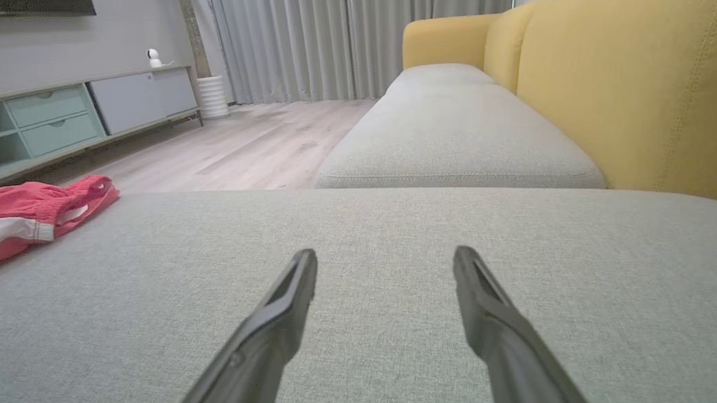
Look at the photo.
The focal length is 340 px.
Prompt: I'd like the distance from the camera to point [5, 97]. Report lengths in feet.
Response: 5.5

Prompt: Find the distance between point [147, 12] and the camera. Report lengths in feet.
Response: 9.7

Prompt: which one closer to camera, point [501, 235] or point [85, 165]?
Response: point [501, 235]

